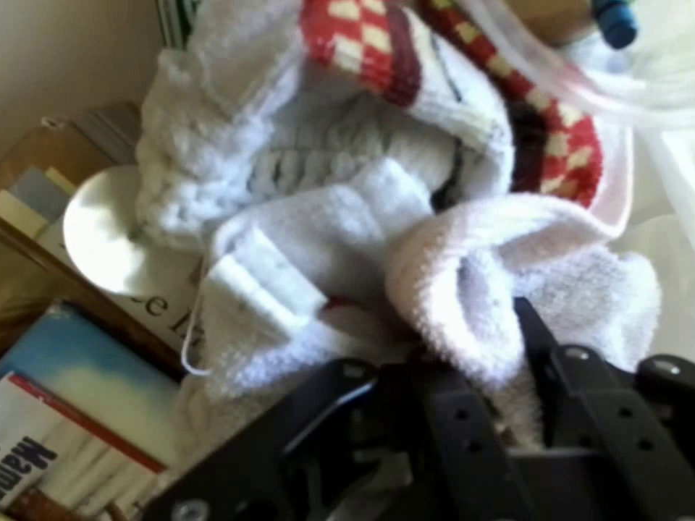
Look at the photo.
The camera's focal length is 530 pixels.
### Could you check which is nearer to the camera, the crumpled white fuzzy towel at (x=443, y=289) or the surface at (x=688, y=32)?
The crumpled white fuzzy towel at (x=443, y=289).

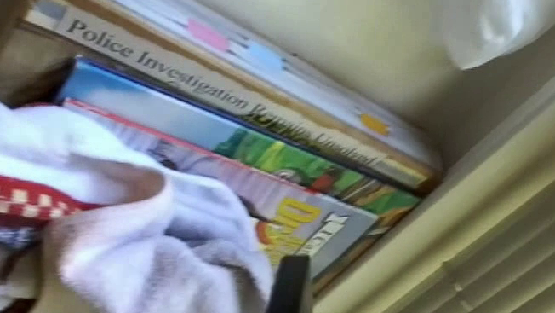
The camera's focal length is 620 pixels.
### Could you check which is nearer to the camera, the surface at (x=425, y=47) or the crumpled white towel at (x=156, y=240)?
The crumpled white towel at (x=156, y=240).

